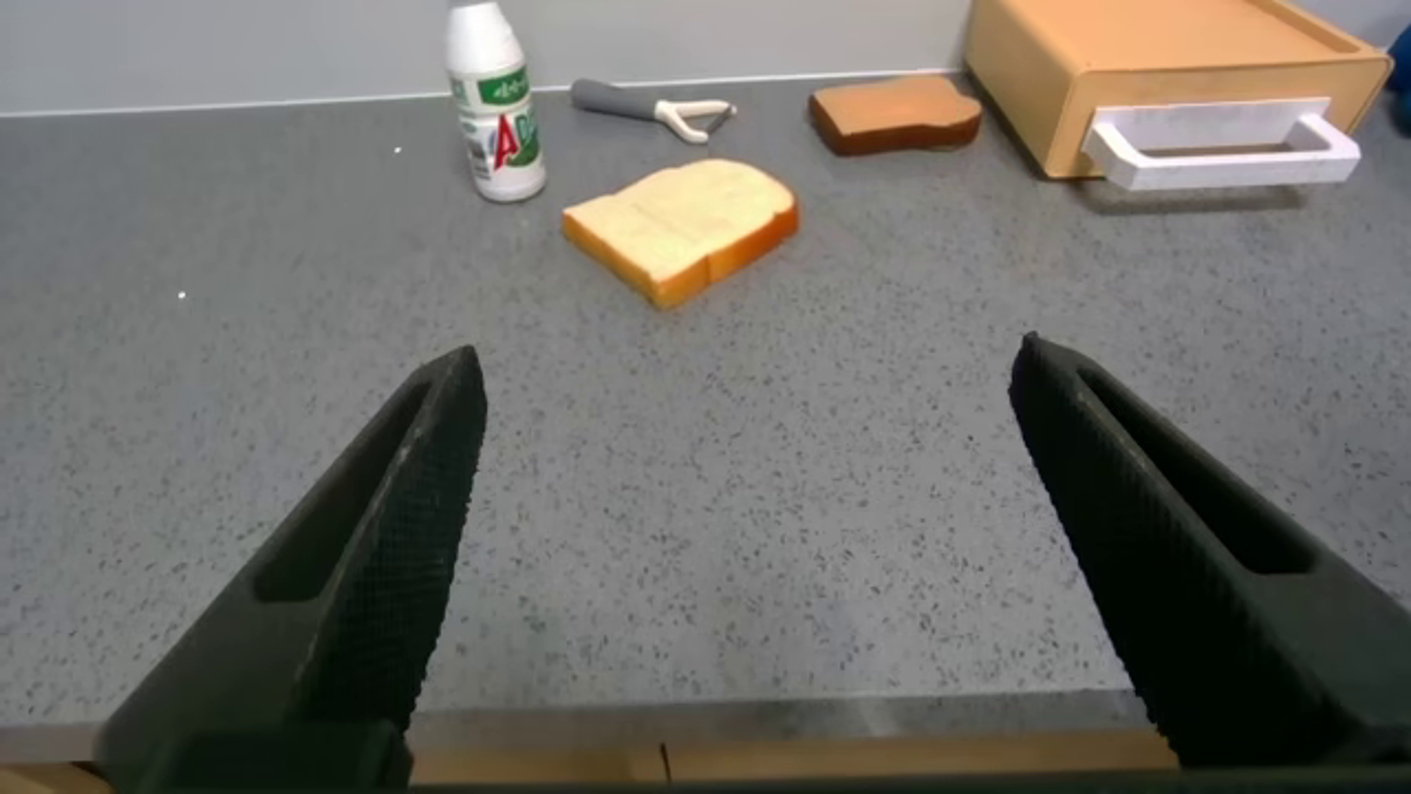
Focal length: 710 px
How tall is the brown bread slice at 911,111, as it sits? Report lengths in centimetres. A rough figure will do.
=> 2
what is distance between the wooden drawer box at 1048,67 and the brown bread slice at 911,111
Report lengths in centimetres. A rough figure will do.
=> 9
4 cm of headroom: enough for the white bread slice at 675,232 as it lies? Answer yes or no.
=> yes
